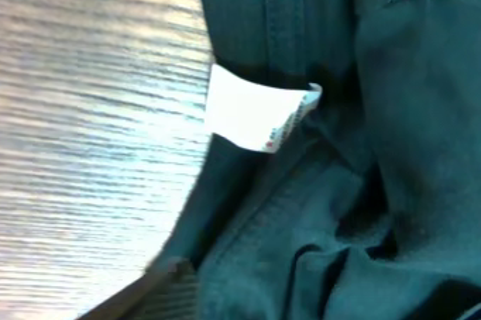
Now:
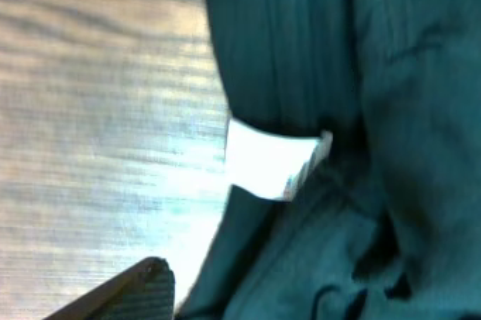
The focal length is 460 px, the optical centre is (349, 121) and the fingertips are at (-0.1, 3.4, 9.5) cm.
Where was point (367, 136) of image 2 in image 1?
[360, 86]
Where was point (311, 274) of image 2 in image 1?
[292, 231]
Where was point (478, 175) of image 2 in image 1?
[472, 134]
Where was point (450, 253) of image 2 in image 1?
[439, 211]
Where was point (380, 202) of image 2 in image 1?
[368, 157]
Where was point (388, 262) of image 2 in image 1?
[374, 220]
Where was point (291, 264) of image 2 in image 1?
[271, 219]
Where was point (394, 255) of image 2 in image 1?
[381, 212]
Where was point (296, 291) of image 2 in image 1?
[276, 248]
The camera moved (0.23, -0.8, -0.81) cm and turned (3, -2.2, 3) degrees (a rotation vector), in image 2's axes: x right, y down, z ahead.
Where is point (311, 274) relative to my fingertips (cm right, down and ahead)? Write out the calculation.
Same point in image 1: (292, 231)
Lens distortion: small
Without the rotation = (292, 231) rotated by (-3, 2.2, -3) degrees = (316, 259)
Disparity in y = 259 - 274 = -15 px
Pixels from centre = 259 - 121 = 138 px
Depth = (focal length · move down - pixels from centre · move ahead) / disparity = (460 · (-0.8) - 138 · (-0.81)) / (-15) = (-368 - (-111.78)) / (-15) = -256.22 / (-15) = 17.1 cm
Right of the camera = (x - centre x) · depth / focal length = (311 - 349) · 17.1 / 460 = -1.4 cm
Down from the camera = (y - centre y) · depth / focal length = (274 - 121) · 17.1 / 460 = 5.7 cm
Offset = (right, down, depth) - fingertips = (-1.4, 5.7, 17.1) - (-0.1, 3.4, 9.5) = (-1.3, 2.3, 7.6) cm
If I closed now, would that point be between the fingertips? no
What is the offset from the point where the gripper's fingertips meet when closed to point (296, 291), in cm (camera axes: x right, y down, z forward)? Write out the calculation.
Same point in image 1: (276, 248)
Lens distortion: small
Without the rotation = (276, 248) rotated by (-3, 2.2, -3) degrees = (300, 277)
Disparity in y = 277 - 291 = -14 px
Pixels from centre = 277 - 121 = 156 px
Depth = (focal length · move down - pixels from centre · move ahead) / disparity = (460 · (-0.8) - 156 · (-0.81)) / (-14) = (-368 - (-126.36)) / (-14) = -241.64 / (-14) = 17.3 cm
Right of the camera = (x - centre x) · depth / focal length = (296 - 349) · 17.3 / 460 = -2.0 cm
Down from the camera = (y - centre y) · depth / focal length = (291 - 121) · 17.3 / 460 = 6.4 cm
Offset = (right, down, depth) - fingertips = (-2.0, 6.4, 17.3) - (-0.1, 3.4, 9.5) = (-1.9, 3.0, 7.8) cm
If I closed now, would that point be between the fingertips? no
